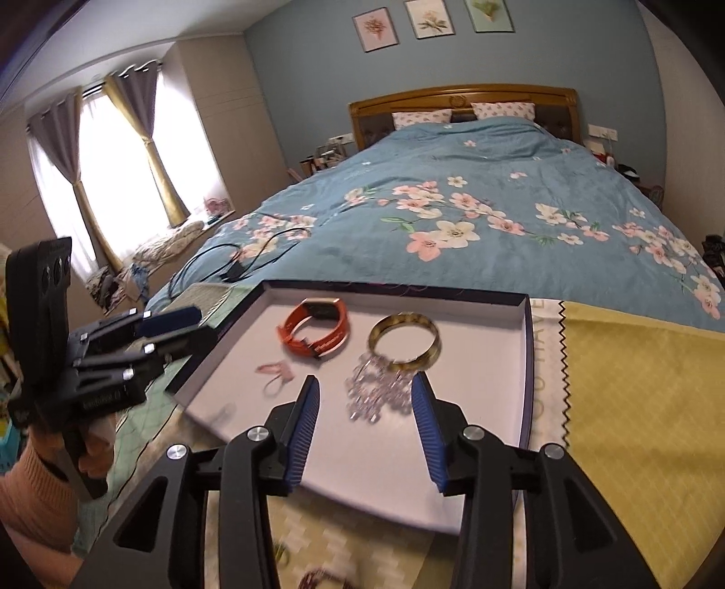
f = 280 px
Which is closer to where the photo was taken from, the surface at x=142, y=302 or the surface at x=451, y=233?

The surface at x=451, y=233 is nearer.

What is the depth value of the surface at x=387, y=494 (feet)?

0.5 feet from the camera.

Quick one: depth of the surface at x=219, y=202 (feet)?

The camera is 7.1 feet from the surface at x=219, y=202.

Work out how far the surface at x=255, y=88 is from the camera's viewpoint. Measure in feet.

6.4 feet.

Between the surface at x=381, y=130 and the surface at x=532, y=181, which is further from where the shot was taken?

the surface at x=381, y=130

